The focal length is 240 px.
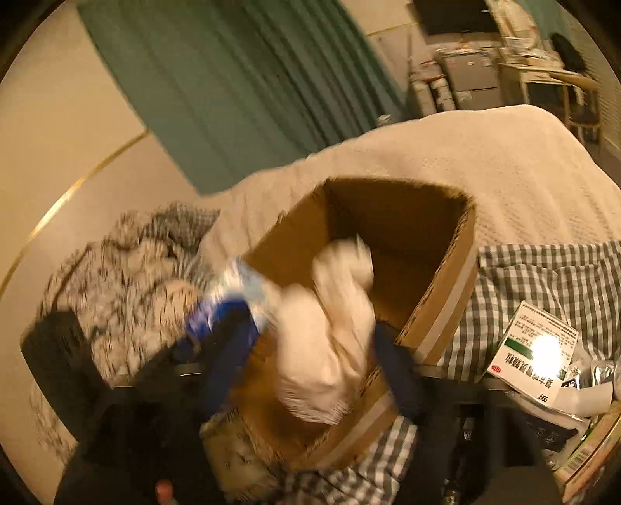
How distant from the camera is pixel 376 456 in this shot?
19.0 centimetres

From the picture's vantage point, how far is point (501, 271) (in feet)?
0.78

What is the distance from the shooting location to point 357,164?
514 mm

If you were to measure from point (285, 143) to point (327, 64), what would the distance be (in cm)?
94.3

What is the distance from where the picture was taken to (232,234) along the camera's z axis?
67.1 cm

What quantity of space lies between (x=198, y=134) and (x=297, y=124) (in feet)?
4.00

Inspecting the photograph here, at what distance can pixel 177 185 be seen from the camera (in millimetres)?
961

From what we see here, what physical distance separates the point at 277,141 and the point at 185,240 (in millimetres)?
1398

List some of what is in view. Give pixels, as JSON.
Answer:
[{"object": "medicine carton", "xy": [535, 349]}]

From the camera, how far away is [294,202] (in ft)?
1.87

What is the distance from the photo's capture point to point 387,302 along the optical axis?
30.1 cm

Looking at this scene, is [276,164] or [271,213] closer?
[271,213]

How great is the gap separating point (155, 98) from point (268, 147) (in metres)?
0.96

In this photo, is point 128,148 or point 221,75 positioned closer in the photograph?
point 128,148

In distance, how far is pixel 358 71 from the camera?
165.9 cm

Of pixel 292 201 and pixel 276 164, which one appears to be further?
pixel 276 164

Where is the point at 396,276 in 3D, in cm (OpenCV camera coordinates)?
(11.8, 2.2, 31.6)

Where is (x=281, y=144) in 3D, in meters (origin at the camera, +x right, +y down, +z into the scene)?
(-0.240, -0.961, 1.816)
